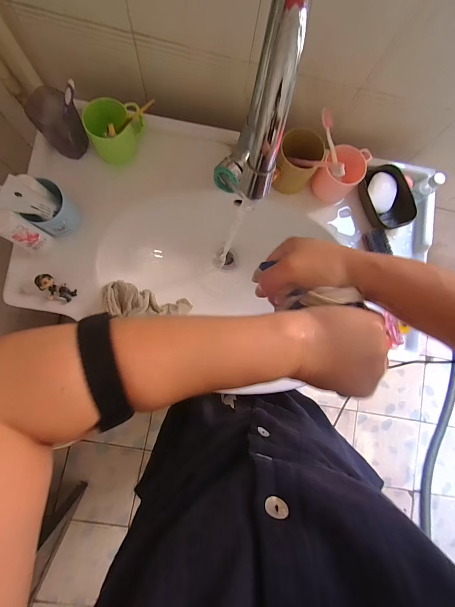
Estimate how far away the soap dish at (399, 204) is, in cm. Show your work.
Edge pixels: (374, 166), (397, 228)
Actual span parallel to the image plane ≈ 13.4 cm
Apparent span = √((397 - 374)² + (228 - 166)²) = 66 px
Focal length ≈ 300 px
Distance from the camera = focal length · actual span / apparent span = 300 · 13.4 / 66 = 60.9 cm
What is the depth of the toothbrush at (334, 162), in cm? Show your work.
Edge pixels: (328, 110), (338, 177)
Actual span parallel to the image plane ≈ 12.3 cm
Apparent span = √((338 - 328)² + (177 - 110)²) = 68 px
Distance from the camera = focal length · actual span / apparent span = 300 · 12.3 / 68 = 54.3 cm
